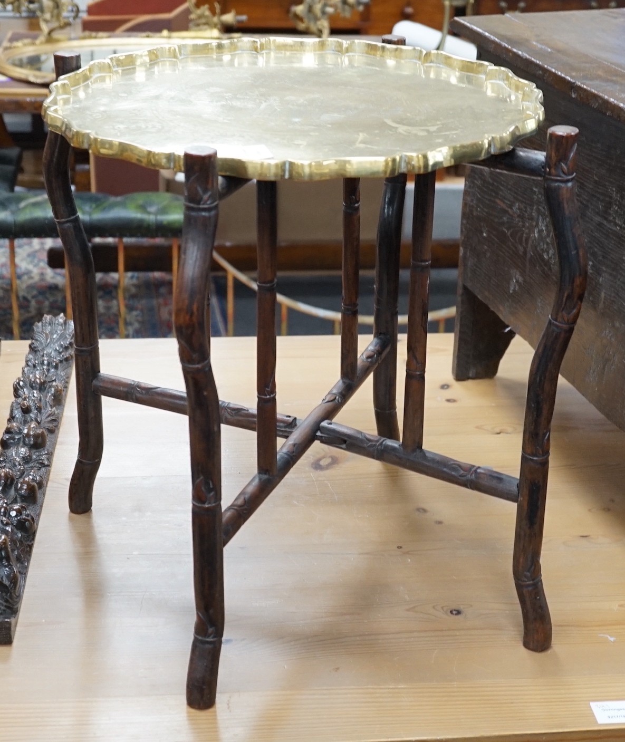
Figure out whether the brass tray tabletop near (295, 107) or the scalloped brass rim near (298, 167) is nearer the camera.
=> the scalloped brass rim
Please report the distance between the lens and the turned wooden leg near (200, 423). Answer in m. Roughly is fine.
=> 1.50 metres
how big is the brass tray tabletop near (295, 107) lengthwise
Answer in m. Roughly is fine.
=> 0.56 metres
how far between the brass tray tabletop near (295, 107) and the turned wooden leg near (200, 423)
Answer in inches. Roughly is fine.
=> 16 inches
